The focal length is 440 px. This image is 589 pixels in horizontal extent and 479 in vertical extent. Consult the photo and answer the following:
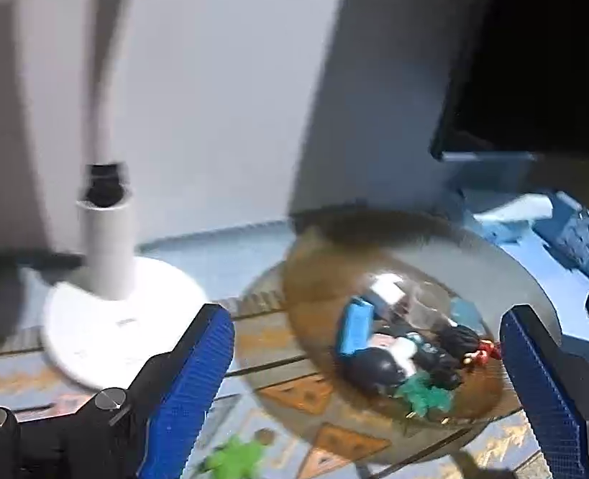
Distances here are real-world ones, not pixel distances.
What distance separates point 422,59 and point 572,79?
0.599ft

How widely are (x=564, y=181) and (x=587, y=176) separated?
0.101 meters

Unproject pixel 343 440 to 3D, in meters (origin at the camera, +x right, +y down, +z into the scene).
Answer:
(0.034, 0.162, 0.327)

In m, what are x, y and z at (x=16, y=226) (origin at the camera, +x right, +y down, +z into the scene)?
(-0.279, -0.005, 0.379)

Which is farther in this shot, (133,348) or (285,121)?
(285,121)

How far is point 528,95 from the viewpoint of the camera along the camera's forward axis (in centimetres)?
39.8

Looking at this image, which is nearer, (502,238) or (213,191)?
(213,191)

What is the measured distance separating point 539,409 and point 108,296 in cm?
36.7

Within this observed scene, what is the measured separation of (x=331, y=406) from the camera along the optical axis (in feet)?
1.158

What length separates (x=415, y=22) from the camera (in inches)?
16.41

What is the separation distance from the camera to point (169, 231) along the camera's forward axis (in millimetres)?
459

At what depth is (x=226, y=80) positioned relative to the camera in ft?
1.253

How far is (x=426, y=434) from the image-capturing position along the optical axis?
339mm

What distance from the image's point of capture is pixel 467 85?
363 mm

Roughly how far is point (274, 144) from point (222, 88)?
0.287 ft

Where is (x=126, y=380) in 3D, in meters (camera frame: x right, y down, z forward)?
(-0.134, 0.111, 0.317)

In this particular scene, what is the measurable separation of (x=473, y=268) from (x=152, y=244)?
354 millimetres

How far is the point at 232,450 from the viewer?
0.306m

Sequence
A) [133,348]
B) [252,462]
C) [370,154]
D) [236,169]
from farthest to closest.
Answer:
1. [370,154]
2. [236,169]
3. [133,348]
4. [252,462]

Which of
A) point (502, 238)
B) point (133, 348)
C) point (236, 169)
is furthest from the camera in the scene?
point (502, 238)

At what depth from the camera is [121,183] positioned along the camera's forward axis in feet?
1.088

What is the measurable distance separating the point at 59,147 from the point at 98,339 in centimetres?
17.0
